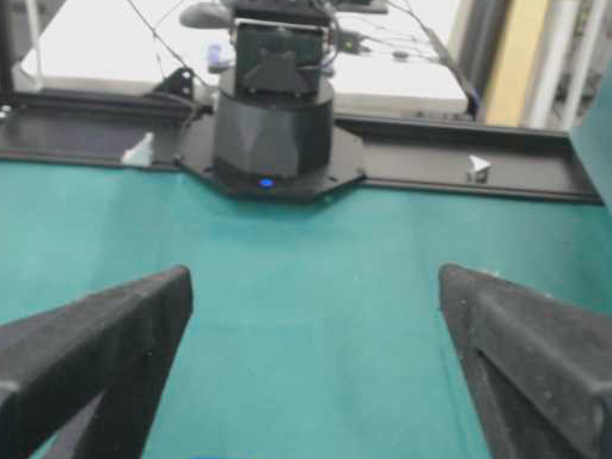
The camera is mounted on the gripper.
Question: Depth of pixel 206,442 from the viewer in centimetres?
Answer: approximately 49.3 centimeters

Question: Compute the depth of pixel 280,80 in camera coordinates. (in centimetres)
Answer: approximately 74.9 centimeters

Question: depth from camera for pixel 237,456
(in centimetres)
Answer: approximately 48.8 centimeters

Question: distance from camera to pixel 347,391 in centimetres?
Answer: approximately 55.3 centimeters

